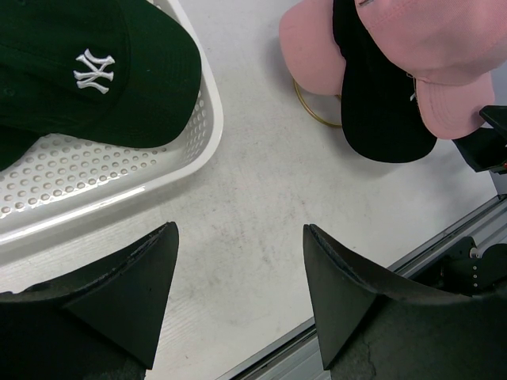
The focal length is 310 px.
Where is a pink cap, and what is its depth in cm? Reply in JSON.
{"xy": [314, 59], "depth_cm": 39.4}
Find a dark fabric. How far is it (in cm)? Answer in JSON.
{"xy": [384, 130], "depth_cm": 41.2}
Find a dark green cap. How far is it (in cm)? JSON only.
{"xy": [104, 71], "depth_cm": 27.1}
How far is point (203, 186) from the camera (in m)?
0.402
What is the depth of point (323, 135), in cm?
49.6
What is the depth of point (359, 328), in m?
0.074
